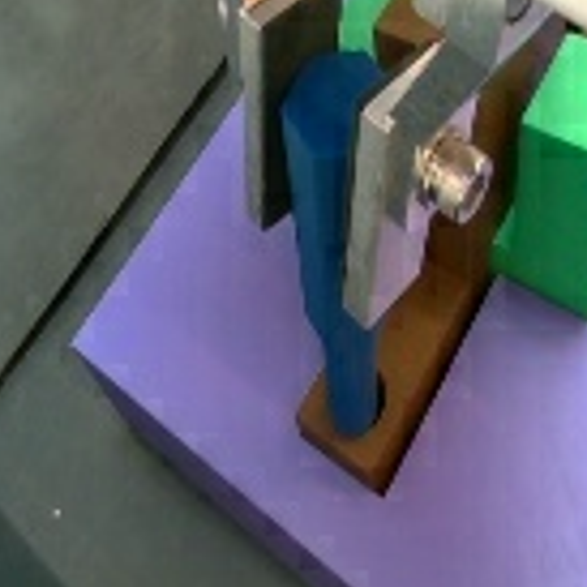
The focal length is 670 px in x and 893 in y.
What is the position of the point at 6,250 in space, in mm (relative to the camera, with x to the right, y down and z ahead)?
(-144, -16, 337)

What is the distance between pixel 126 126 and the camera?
368 millimetres

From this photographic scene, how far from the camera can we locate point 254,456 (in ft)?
0.742

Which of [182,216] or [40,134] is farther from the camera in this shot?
[40,134]

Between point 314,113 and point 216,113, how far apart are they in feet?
0.865

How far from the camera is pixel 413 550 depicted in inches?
7.90

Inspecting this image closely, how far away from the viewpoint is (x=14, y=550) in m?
0.279

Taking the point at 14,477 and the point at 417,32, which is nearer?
the point at 417,32

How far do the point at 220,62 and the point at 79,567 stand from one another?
0.226m

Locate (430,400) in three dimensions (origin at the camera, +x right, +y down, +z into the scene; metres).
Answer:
(0.048, 0.028, 0.233)

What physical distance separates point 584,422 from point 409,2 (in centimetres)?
10.9

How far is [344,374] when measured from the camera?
187mm

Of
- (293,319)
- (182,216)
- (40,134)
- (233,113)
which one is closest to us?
(293,319)

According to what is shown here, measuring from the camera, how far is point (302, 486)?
0.218m

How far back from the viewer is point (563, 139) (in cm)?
18.8

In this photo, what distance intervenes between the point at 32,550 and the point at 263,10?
231mm

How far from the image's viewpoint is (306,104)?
13.6cm

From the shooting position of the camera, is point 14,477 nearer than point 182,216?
No

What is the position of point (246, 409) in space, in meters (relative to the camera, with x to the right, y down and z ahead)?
(-0.017, 0.031, 0.235)

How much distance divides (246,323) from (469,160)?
14.7 cm

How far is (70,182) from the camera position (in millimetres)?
353

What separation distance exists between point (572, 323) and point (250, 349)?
0.363 feet

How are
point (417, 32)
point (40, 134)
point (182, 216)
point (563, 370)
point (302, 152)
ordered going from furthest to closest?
point (40, 134) → point (182, 216) → point (563, 370) → point (417, 32) → point (302, 152)
